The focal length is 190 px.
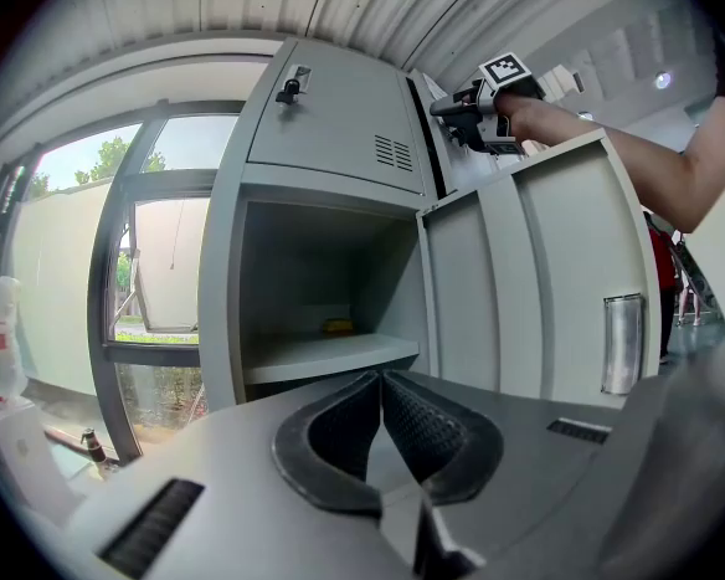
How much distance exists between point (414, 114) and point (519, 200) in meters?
0.324

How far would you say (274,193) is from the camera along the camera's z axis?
19.7 cm

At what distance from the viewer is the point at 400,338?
14.13 inches

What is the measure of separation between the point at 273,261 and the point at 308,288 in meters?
0.136

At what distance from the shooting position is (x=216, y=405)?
0.143m

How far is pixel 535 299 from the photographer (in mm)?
140

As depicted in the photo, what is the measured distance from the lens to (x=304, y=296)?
0.573 metres

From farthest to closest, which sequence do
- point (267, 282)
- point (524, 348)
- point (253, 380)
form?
1. point (267, 282)
2. point (253, 380)
3. point (524, 348)

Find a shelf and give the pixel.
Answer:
[328,357]

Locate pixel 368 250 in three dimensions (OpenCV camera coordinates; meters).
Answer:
(0.014, -0.106, 0.486)

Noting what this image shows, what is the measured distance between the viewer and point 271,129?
188mm

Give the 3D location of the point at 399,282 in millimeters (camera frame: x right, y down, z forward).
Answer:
(72, -14, 360)

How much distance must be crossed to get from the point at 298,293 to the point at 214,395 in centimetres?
43.4

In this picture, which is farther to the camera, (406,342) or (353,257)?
(353,257)

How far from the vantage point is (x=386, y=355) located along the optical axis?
279 millimetres

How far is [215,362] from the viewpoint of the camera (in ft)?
0.492

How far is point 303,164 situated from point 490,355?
1.070 ft

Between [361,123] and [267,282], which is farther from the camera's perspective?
[267,282]
